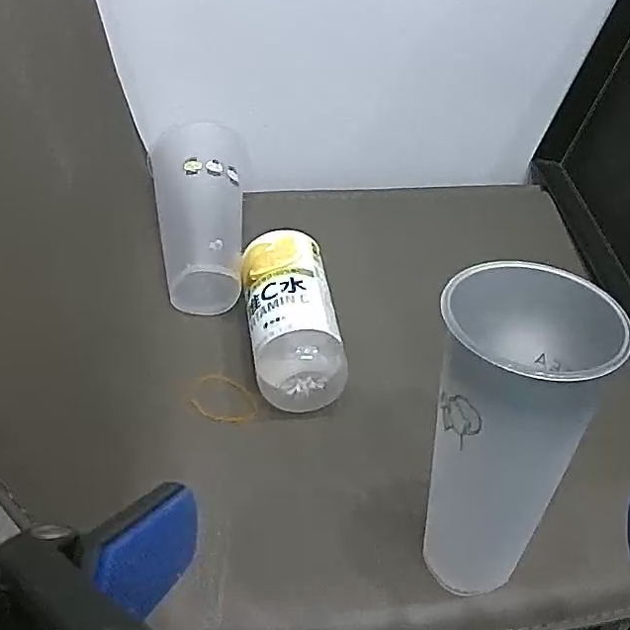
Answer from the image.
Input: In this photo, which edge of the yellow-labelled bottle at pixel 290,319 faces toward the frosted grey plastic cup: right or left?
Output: Right
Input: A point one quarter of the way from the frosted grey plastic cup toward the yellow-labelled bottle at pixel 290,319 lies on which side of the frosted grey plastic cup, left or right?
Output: Left
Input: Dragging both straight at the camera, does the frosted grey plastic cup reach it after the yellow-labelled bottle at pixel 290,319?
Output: No
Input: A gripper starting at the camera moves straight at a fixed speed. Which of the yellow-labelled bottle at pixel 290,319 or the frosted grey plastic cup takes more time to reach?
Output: The yellow-labelled bottle
